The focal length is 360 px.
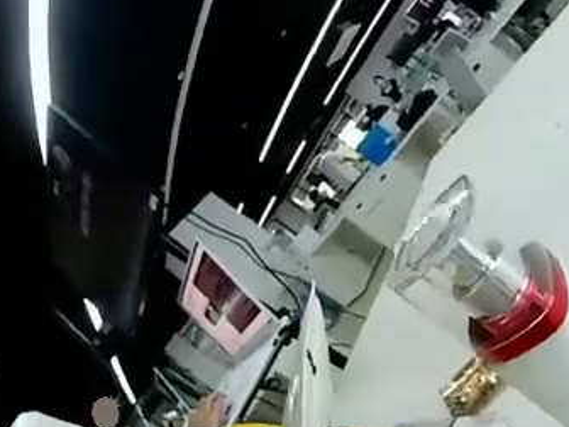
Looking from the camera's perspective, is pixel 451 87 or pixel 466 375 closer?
pixel 466 375

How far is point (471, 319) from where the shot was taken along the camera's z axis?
10.4 centimetres

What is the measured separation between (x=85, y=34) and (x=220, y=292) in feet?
7.50

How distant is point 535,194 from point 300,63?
199.85 inches

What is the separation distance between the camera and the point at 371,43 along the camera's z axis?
212.83 inches

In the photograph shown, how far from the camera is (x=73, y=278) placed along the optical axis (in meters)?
0.99

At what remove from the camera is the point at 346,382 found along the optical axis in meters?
0.54

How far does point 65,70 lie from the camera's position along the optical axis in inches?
80.60

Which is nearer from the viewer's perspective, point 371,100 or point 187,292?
point 187,292

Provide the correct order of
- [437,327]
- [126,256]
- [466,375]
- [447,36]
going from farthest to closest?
1. [447,36]
2. [126,256]
3. [437,327]
4. [466,375]

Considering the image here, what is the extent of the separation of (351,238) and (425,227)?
3.84m

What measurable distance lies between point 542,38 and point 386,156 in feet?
6.78

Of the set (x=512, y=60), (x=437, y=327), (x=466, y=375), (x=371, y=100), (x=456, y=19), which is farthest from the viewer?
(x=371, y=100)

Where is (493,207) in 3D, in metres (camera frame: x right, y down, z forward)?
(0.301, -0.018, 0.459)

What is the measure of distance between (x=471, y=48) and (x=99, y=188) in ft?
8.43

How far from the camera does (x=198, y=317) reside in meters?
0.91

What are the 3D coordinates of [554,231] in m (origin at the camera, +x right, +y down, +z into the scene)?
(0.264, 0.006, 0.281)

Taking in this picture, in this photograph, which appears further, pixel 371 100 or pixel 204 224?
pixel 371 100

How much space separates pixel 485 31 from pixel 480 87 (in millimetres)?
1055

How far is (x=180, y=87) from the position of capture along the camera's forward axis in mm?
3220

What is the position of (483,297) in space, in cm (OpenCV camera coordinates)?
(6.1, 2.4, 9.5)

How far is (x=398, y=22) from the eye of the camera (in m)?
4.78

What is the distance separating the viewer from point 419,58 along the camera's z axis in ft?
15.36
